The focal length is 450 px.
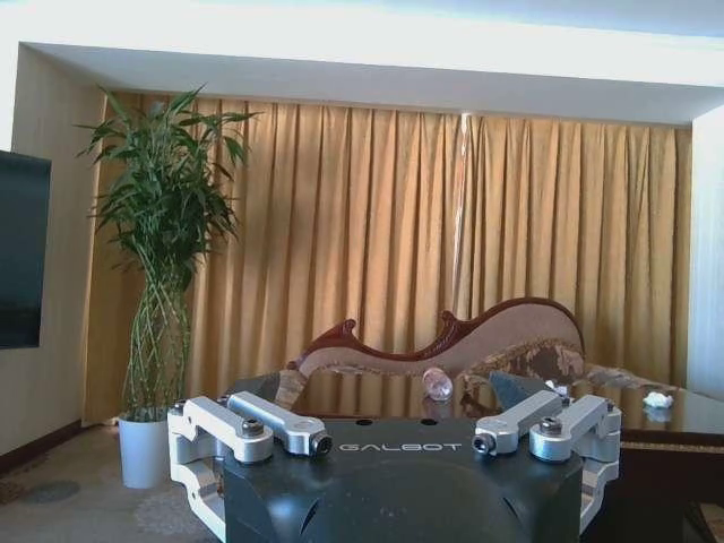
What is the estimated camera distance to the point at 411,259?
3.148m

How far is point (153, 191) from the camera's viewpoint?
7.527 feet

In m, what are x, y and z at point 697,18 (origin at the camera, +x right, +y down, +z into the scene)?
(1.671, -1.295, 2.220)

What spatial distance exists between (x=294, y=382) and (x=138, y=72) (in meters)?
2.047

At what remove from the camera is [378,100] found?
2.860 m

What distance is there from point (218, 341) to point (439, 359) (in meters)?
1.540

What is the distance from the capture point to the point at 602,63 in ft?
7.760

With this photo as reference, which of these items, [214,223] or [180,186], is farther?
[214,223]

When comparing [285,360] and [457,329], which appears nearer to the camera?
[457,329]

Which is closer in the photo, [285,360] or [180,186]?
[180,186]

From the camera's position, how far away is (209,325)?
3092 millimetres

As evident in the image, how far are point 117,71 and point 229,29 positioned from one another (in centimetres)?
82.1

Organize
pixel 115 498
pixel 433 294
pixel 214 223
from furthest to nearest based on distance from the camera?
pixel 433 294 > pixel 214 223 > pixel 115 498

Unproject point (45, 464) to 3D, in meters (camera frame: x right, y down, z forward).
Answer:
(-1.798, 1.060, 2.508)

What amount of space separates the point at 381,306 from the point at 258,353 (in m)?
0.927

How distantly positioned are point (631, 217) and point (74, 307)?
3.914 metres

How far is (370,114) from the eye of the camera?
3.166m

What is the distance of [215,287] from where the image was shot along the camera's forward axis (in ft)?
10.191

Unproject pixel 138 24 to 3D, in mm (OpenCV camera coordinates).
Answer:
(-1179, -1330, 2323)

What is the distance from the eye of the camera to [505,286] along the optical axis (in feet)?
10.519

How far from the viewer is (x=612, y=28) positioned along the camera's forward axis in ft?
7.652

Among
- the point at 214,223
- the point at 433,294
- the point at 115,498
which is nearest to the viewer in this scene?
the point at 115,498

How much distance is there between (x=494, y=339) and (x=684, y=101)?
5.906 feet
